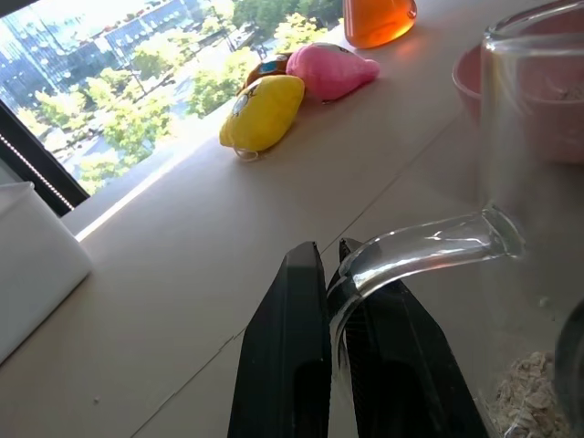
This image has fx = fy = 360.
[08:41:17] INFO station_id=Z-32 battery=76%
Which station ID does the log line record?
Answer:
Z-32
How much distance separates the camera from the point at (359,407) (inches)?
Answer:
2.8 in
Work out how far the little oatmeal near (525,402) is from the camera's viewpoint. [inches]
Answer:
4.4 in
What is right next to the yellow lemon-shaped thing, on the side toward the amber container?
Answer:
A pink fruit-shaped object
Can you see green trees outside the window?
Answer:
Yes, there are green trees outside the window.
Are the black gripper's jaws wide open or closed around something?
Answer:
Closed around a clear handle
